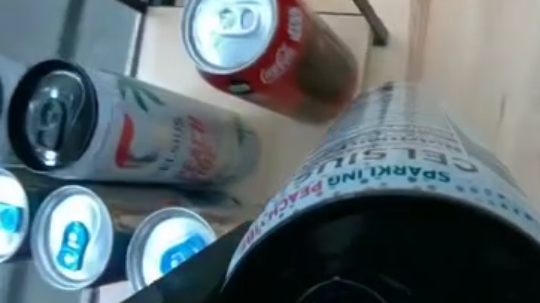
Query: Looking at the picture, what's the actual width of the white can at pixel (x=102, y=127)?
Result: Roughly 2.0 in
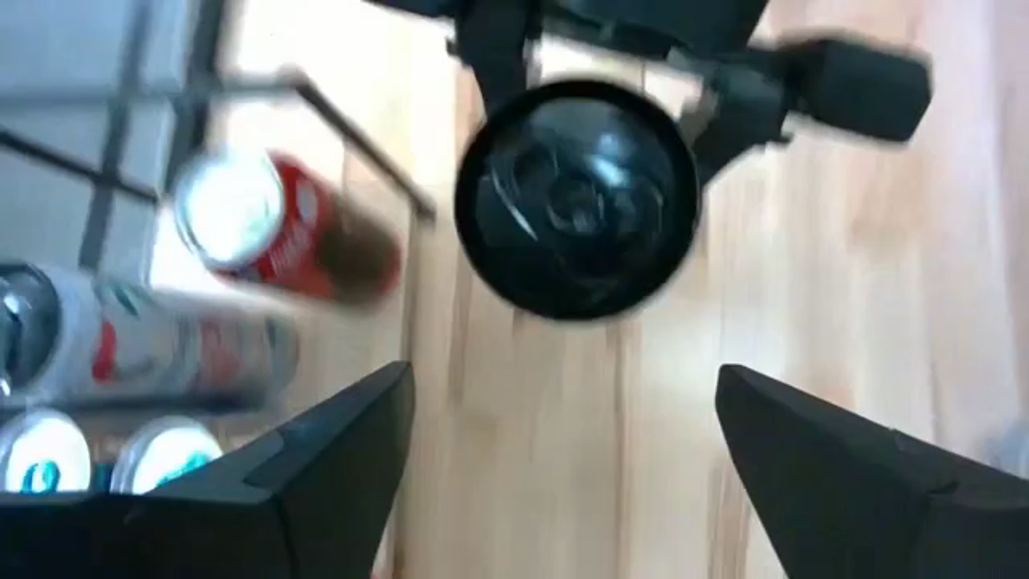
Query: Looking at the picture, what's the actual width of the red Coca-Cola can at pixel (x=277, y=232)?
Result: Roughly 2.2 in
